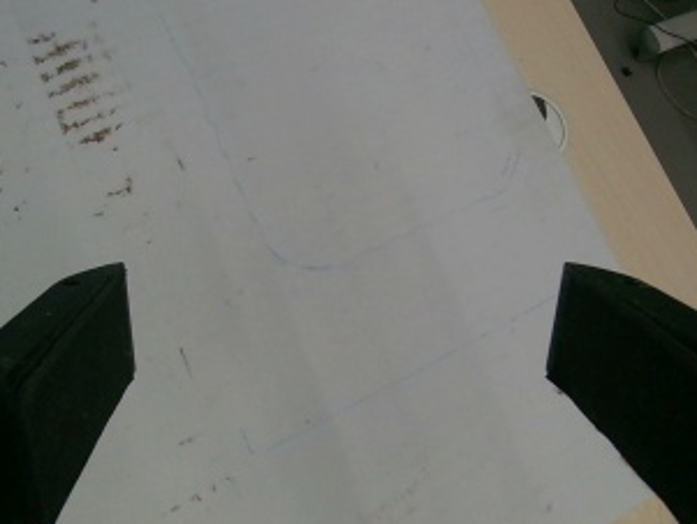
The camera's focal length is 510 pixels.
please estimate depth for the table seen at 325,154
Around 0.297 metres.

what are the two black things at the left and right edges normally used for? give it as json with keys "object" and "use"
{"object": "gripper fingers", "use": "grasping and holding things"}

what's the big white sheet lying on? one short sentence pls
the white sheet is lying on a light wood-coloured table.

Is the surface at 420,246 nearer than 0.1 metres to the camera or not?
No.

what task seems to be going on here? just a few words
none obvious, gripper open and empty

